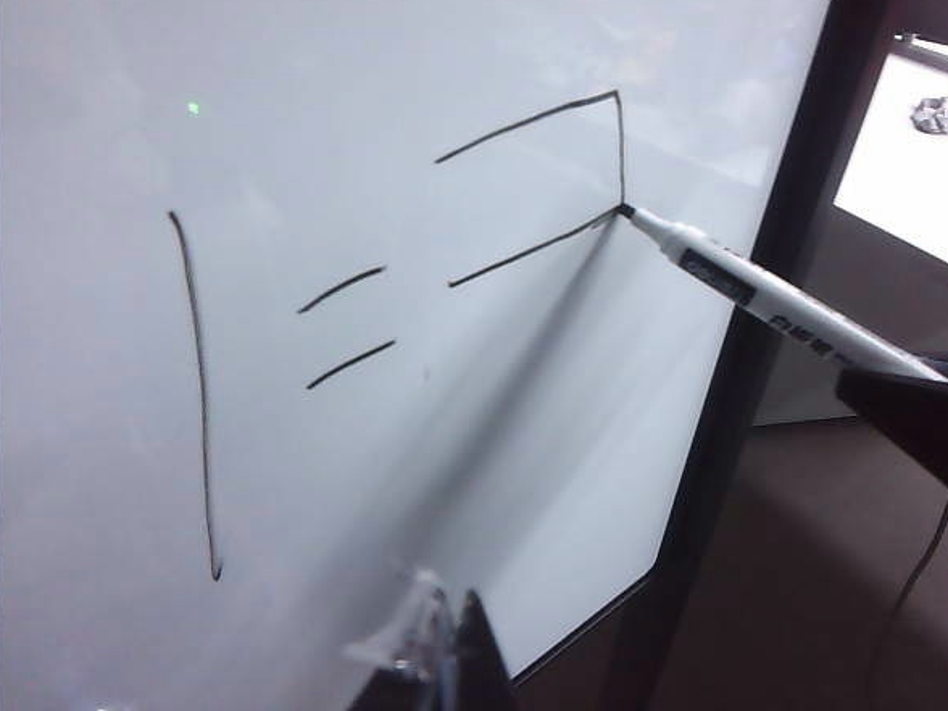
<question>How far in the gripper's pointing direction does the marker pen lie beyond the fingertips?</question>
<answer>16.4 cm</answer>
<question>How far should the hand move laterally to line up with the marker pen?</question>
<answer>right: 8.3 cm</answer>
